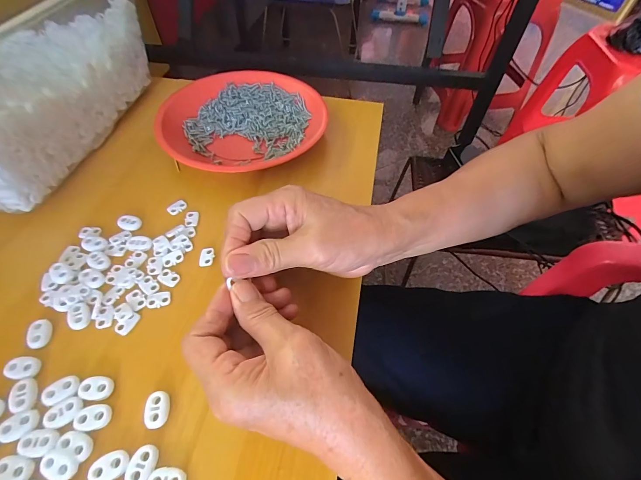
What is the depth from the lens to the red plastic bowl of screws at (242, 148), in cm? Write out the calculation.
Edge pixels: (153, 128), (327, 114)
Physical span across the view ≈ 21.0 cm
Span in the image = √((327 − 153)² + (128 − 114)²) = 175 px
Focal length ≈ 330 px
Depth = focal length × physical span ÷ span in the image = 330 × 21.0 ÷ 175 = 39.6 cm
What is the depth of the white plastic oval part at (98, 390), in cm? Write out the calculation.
Edge pixels: (78, 388), (113, 388)
Physical span across the view ≈ 2.5 cm
Span in the image = 113 − 78 = 35 px
Depth = focal length × physical span ÷ span in the image = 330 × 2.5 ÷ 35 = 23.6 cm
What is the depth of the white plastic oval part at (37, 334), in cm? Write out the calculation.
Edge pixels: (39, 319), (39, 349)
Physical span across the view ≈ 2.2 cm
Span in the image = 349 − 319 = 30 px
Depth = focal length × physical span ÷ span in the image = 330 × 2.2 ÷ 30 = 24.2 cm
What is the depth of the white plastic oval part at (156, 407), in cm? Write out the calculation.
Edge pixels: (160, 390), (152, 429)
Physical span across the view ≈ 2.7 cm
Span in the image = √((160 − 152)² + (429 − 390)²) = 40 px
Depth = focal length × physical span ÷ span in the image = 330 × 2.7 ÷ 40 = 22.3 cm
